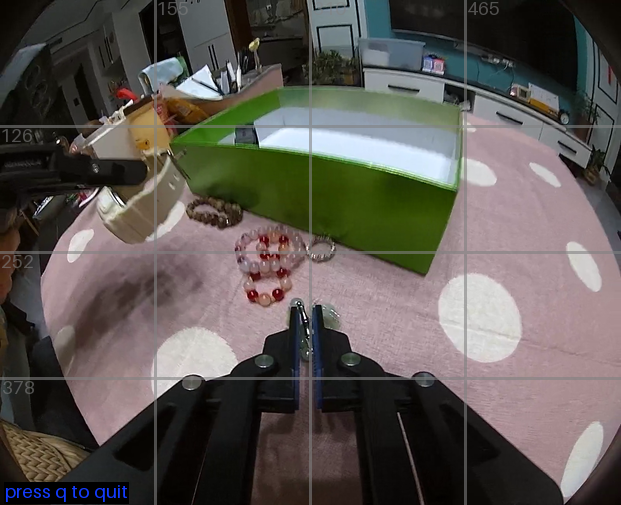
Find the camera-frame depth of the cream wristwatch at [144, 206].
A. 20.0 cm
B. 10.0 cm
B. 10.0 cm
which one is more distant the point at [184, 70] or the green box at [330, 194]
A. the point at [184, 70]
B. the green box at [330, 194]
A. the point at [184, 70]
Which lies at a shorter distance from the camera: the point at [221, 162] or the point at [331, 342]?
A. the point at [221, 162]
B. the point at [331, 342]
B. the point at [331, 342]
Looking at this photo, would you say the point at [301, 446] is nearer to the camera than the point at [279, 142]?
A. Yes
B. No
A. Yes
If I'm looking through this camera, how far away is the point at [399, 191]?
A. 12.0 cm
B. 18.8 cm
A. 12.0 cm
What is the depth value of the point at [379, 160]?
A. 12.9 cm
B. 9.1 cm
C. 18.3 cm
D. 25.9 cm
D. 25.9 cm
